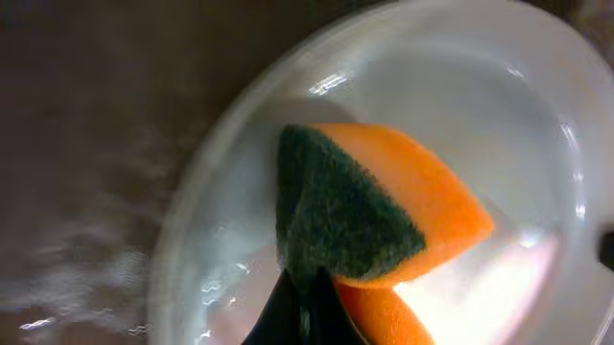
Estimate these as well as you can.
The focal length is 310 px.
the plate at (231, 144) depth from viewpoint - 10 centimetres.
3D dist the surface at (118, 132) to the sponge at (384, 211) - 8 centimetres.
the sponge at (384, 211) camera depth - 9 centimetres.
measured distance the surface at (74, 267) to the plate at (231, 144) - 6 centimetres.
